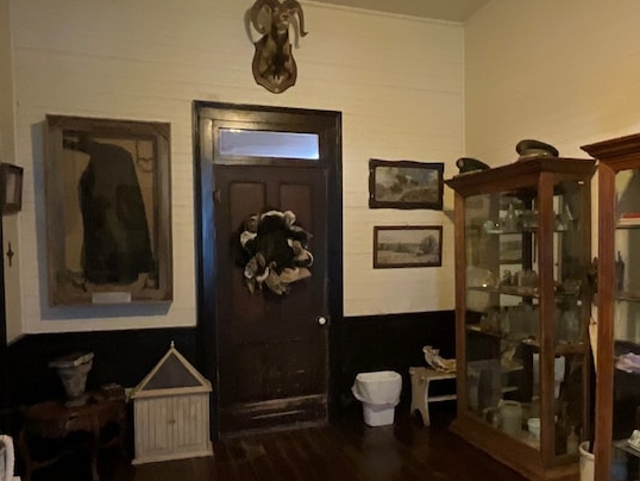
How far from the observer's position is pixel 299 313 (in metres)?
4.13

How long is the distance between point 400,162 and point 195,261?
6.02 ft

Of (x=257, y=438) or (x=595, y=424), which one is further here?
(x=257, y=438)

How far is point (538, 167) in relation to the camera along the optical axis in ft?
10.1

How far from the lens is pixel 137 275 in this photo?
3730 millimetres

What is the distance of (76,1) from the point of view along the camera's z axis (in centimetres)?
370

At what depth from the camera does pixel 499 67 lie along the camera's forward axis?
4.13 meters

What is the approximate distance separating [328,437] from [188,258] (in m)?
1.68

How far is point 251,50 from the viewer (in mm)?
4042

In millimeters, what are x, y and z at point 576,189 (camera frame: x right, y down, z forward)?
(1566, -308, 3194)

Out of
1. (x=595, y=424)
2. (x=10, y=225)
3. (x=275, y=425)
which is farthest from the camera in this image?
(x=275, y=425)

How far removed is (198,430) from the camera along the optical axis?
3.59 metres

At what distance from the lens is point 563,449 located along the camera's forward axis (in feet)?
10.2

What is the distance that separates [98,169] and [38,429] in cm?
169

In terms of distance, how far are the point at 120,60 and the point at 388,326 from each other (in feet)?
9.35

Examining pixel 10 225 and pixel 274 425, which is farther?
pixel 274 425

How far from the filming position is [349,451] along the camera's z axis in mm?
3589

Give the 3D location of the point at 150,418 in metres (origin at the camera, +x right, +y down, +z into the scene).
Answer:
(-1.13, 1.18, 3.51)

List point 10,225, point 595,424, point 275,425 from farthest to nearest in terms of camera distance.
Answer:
point 275,425 > point 10,225 > point 595,424

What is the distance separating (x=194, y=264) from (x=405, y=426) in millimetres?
2033

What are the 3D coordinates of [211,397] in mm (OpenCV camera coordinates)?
(-806, 1161, 3906)

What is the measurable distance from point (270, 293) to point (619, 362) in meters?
2.38
